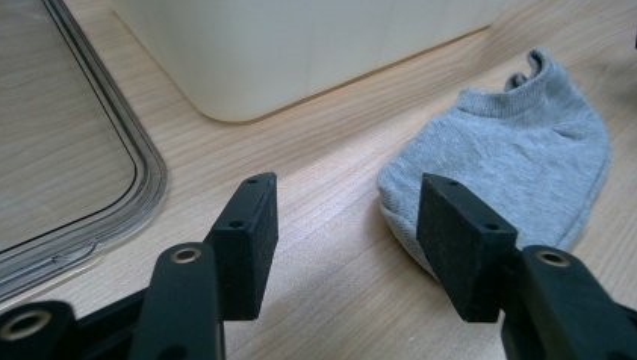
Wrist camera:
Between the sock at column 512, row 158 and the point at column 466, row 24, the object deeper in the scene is the point at column 466, row 24.
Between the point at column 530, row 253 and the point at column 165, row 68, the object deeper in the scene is the point at column 165, row 68.
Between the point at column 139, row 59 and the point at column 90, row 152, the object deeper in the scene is the point at column 139, row 59.
